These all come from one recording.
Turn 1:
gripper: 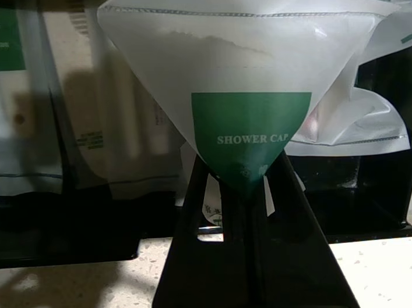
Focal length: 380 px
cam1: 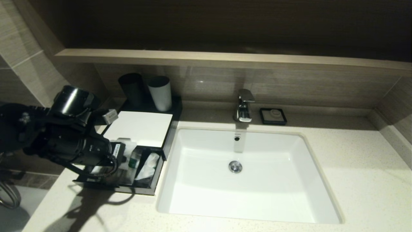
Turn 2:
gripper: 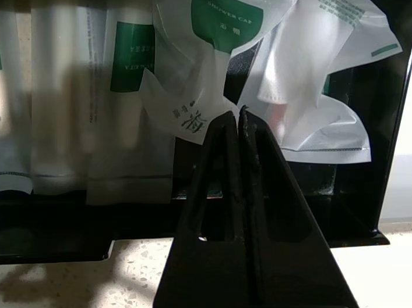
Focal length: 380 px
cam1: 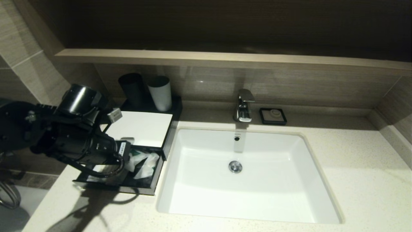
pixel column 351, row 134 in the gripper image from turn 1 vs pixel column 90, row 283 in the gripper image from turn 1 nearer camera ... pixel column 351, row 134 in the gripper image from turn 1
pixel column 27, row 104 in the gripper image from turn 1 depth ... 160 millimeters
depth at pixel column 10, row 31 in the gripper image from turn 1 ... 147 millimeters
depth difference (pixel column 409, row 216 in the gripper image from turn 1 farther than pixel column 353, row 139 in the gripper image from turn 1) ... 74 millimeters
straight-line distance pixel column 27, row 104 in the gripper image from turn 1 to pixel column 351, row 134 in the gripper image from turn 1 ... 142 millimeters
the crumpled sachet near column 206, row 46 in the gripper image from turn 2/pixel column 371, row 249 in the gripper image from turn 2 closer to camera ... the crumpled sachet near column 206, row 46 in the gripper image from turn 2
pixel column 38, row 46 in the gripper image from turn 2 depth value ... 154 millimeters
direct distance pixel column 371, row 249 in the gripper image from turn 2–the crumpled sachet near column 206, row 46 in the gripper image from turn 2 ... 185 millimeters
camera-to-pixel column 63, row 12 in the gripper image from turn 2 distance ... 146 millimeters
